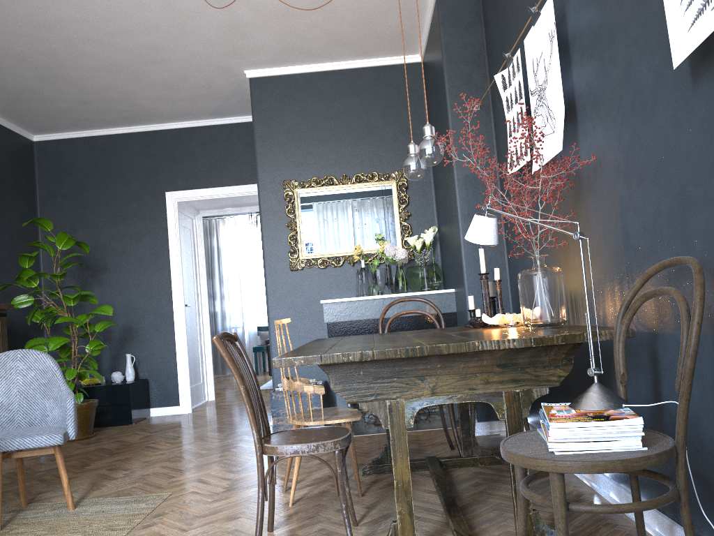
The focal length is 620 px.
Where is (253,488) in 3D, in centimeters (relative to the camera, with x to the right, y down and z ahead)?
(-53, 108, 318)

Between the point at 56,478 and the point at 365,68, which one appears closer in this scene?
the point at 56,478

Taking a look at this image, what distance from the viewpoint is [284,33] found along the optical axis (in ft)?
15.3

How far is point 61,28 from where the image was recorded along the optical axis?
4302 mm

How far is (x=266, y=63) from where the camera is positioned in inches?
204

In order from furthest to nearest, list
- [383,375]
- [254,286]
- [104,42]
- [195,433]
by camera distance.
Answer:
[254,286] → [195,433] → [104,42] → [383,375]

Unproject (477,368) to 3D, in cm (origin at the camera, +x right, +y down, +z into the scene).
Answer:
(40, 30, 206)

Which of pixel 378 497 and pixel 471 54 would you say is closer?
pixel 378 497

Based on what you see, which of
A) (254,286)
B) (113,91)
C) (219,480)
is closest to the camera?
(219,480)

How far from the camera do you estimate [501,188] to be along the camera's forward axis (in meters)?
4.08

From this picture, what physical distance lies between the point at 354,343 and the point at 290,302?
2716 mm

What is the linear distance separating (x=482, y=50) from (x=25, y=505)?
152 inches

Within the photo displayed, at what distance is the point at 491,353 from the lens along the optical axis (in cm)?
207

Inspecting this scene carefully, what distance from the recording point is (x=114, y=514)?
115 inches

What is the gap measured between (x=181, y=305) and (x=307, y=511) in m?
4.02

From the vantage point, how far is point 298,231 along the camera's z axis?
5196 mm

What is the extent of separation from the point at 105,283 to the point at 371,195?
3.06 m

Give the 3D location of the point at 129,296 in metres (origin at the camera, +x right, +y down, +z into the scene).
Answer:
(-2.35, 0.19, 6.38)

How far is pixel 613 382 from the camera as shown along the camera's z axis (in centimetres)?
245

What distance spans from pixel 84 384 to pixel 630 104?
5.55m

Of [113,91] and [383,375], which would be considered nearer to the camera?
[383,375]

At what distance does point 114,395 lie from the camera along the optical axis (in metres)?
5.79

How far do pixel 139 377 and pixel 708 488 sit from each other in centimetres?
559
